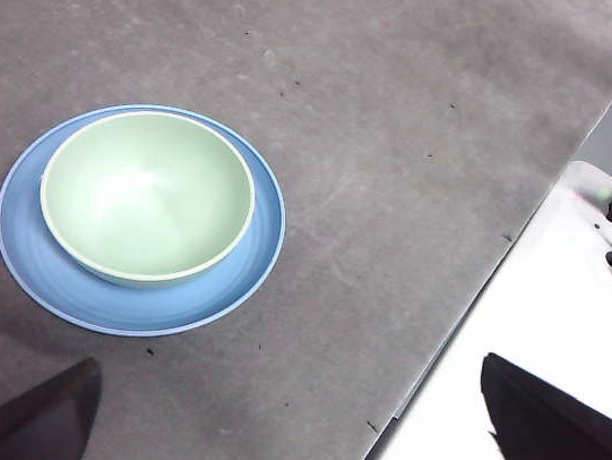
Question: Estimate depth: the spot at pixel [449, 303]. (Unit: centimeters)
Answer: 41.8 cm.

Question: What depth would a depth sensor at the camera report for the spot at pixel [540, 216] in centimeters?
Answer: 49.4 cm.

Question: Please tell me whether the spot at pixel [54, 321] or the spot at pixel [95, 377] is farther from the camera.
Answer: The spot at pixel [54, 321].

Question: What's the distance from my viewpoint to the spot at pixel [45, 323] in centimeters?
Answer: 33.8 cm.

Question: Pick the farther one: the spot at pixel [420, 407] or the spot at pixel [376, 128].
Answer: The spot at pixel [376, 128].

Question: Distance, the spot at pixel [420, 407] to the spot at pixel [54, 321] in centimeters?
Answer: 25.9 cm.

